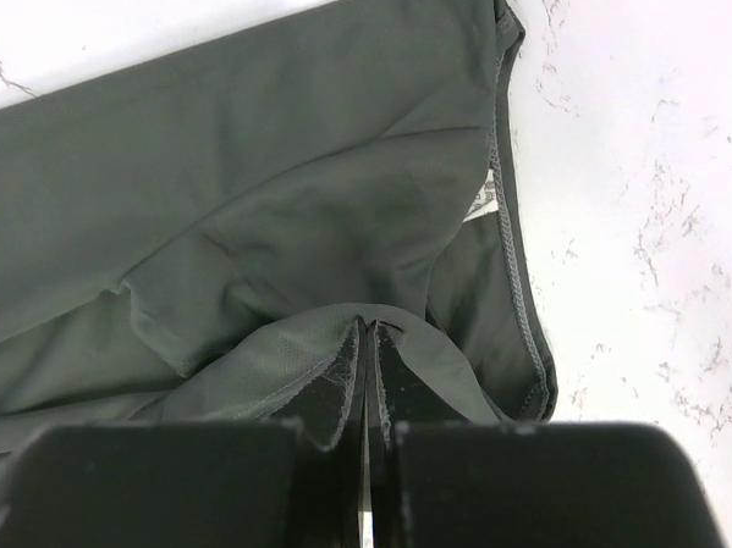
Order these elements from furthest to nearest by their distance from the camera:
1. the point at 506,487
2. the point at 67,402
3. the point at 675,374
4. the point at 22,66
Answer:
the point at 675,374
the point at 67,402
the point at 22,66
the point at 506,487

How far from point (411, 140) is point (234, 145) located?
0.082m

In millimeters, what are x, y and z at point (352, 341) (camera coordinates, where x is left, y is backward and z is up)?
(4, -128, -18)

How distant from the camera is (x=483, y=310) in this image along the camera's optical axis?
24.0 centimetres

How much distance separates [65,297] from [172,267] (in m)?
0.050

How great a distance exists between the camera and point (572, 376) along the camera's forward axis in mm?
252

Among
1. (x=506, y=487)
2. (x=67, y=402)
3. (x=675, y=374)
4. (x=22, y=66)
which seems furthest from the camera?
(x=675, y=374)

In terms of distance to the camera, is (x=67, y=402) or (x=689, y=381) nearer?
(x=67, y=402)

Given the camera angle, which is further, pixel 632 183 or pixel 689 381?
pixel 689 381

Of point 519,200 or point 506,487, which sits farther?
point 519,200

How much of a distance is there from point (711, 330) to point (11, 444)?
359mm

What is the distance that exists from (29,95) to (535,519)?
0.860 ft

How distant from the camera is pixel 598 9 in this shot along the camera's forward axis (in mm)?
221

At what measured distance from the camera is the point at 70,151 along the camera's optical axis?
0.714 feet

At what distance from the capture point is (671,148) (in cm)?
23.5

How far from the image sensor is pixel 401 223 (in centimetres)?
22.4

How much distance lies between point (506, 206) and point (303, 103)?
0.358 ft

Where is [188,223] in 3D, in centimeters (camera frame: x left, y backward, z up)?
(8.2, -22.2, 2.3)

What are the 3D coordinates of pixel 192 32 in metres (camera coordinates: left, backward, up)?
(0.078, -0.213, 0.108)

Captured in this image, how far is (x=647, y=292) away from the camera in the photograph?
247 millimetres

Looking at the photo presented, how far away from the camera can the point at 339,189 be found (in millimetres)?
219

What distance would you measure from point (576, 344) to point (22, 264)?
27.4 centimetres

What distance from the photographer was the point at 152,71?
0.700 feet
